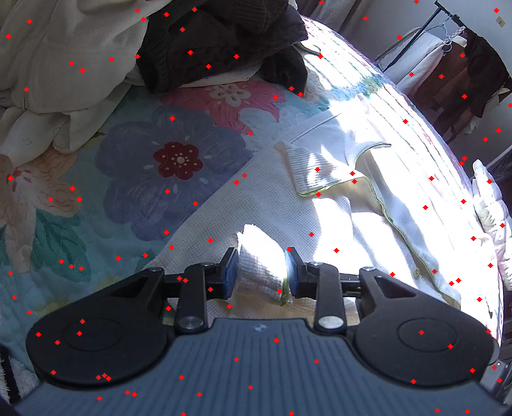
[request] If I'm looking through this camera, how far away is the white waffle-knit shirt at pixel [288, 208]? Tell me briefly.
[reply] About 26.0 cm.
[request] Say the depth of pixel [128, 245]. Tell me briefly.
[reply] 17.5 cm, roughly.
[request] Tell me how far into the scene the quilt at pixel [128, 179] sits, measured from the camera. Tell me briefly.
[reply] 20.0 cm or so.
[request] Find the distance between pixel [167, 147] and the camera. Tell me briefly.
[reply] It's roughly 23.3 cm from the lens.
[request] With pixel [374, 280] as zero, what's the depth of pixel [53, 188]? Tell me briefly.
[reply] The gap is 7.6 cm.
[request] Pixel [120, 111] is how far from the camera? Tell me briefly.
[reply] 22.9 cm.
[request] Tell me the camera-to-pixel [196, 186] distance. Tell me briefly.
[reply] 22.7 cm or so.
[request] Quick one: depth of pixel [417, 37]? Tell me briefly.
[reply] It's roughly 82.4 cm from the lens.
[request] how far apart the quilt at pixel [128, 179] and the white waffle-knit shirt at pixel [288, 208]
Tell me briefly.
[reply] approx 16.7 cm
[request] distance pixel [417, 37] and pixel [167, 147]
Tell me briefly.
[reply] About 135.2 cm apart.
